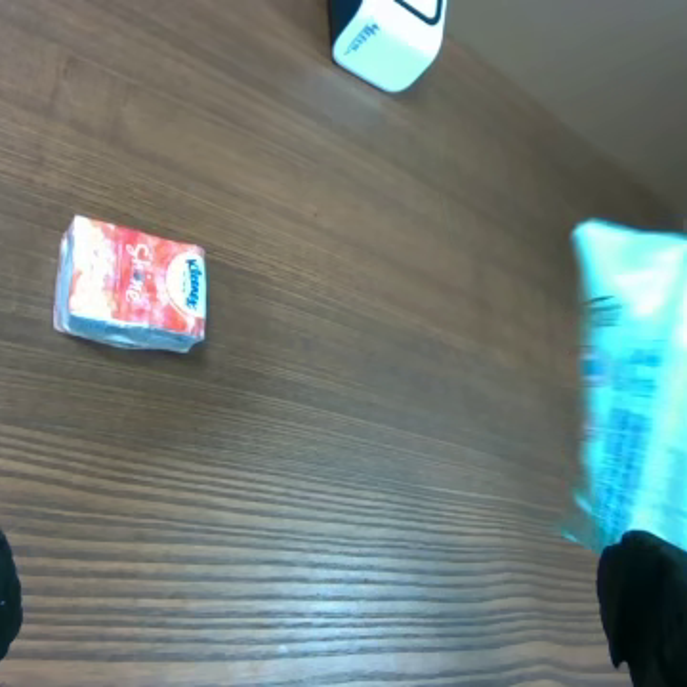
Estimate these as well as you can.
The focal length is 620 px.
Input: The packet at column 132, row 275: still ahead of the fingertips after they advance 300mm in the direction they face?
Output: nope
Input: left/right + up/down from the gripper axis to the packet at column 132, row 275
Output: left 9.2cm and down 3.2cm
